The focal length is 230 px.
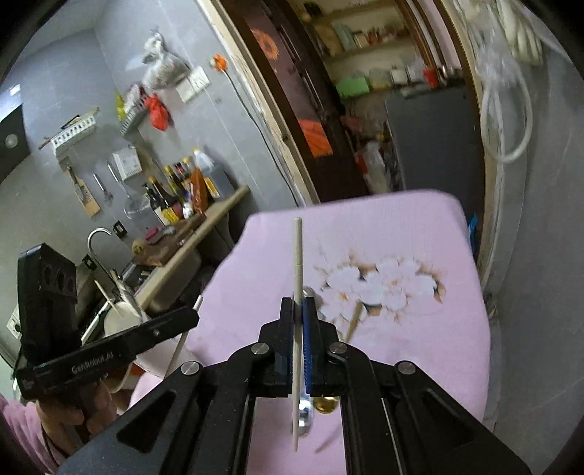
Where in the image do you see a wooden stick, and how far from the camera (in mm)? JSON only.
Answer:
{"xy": [353, 322], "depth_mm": 257}

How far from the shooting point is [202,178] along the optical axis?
84.4 centimetres

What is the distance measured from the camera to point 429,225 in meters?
0.312

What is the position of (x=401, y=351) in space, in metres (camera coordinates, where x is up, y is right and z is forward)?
(-0.110, 0.114, 0.198)

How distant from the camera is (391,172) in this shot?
4.858 feet

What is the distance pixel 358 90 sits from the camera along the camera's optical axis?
1.354 m

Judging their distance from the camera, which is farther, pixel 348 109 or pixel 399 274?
pixel 348 109

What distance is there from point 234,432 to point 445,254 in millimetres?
318

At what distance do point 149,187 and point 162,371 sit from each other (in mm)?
990

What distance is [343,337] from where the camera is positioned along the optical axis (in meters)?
0.246

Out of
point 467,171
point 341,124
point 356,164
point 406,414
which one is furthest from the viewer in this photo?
point 356,164

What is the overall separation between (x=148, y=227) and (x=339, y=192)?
1.255 metres

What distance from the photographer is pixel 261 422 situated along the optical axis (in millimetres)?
192

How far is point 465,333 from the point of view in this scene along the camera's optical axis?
0.174 metres

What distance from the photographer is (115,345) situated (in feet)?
0.307

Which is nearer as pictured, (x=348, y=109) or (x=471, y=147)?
(x=471, y=147)

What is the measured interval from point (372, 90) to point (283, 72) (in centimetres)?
72.0

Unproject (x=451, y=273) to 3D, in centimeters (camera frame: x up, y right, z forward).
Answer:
(-3.5, 20.5, 23.6)
